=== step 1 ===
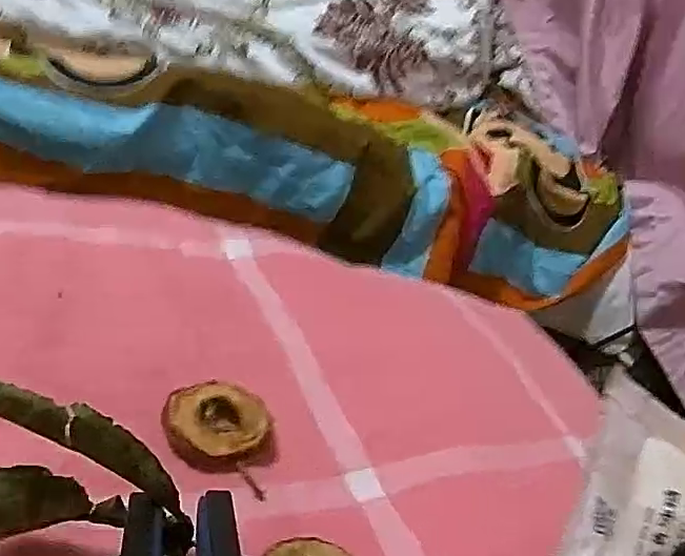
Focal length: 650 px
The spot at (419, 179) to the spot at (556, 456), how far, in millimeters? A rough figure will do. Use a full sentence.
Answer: Between the spot at (419, 179) and the spot at (556, 456), the distance is 457 millimetres.
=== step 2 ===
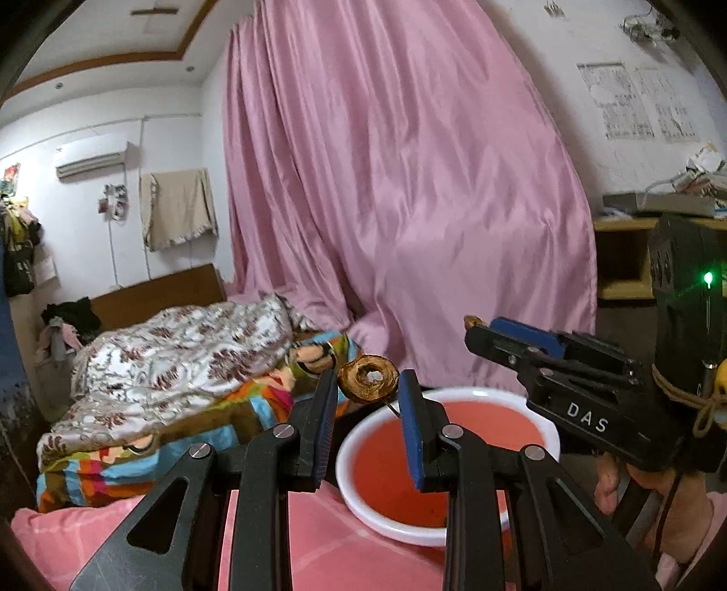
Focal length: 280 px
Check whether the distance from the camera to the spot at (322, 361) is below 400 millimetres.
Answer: no
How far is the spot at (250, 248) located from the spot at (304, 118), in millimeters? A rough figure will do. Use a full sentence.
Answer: Between the spot at (250, 248) and the spot at (304, 118), the distance is 873 millimetres.
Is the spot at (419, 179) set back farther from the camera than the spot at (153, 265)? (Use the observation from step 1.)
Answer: yes
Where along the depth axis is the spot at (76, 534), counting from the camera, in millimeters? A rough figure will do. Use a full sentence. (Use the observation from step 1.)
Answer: The camera's distance to the spot at (76, 534) comes out to 119 millimetres.
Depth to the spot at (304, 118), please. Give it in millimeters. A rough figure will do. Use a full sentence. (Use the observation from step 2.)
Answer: Relative to the camera, the spot at (304, 118) sits at a depth of 1193 millimetres.
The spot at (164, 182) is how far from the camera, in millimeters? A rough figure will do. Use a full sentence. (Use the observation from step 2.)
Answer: Seen from the camera, the spot at (164, 182) lies at a depth of 1937 millimetres.
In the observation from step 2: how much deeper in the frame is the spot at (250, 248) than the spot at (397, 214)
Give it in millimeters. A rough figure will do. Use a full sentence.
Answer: Relative to the spot at (397, 214), the spot at (250, 248) is further back by 925 millimetres.
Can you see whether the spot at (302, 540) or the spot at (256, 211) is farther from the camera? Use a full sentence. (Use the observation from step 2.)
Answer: Out of the spot at (302, 540) and the spot at (256, 211), the one further from the camera is the spot at (256, 211).
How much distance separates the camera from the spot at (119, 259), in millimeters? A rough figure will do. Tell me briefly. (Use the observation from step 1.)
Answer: The depth of the spot at (119, 259) is 198 millimetres.
